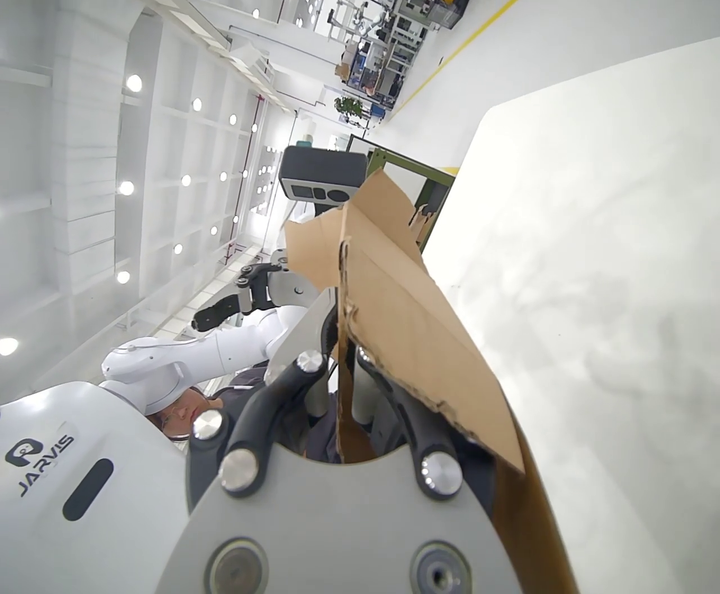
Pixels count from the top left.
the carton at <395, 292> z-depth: 0.090 m.
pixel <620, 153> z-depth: 0.252 m.
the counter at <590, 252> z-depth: 0.262 m.
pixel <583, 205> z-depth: 0.283 m.
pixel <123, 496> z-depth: 0.289 m.
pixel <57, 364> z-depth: 3.657 m.
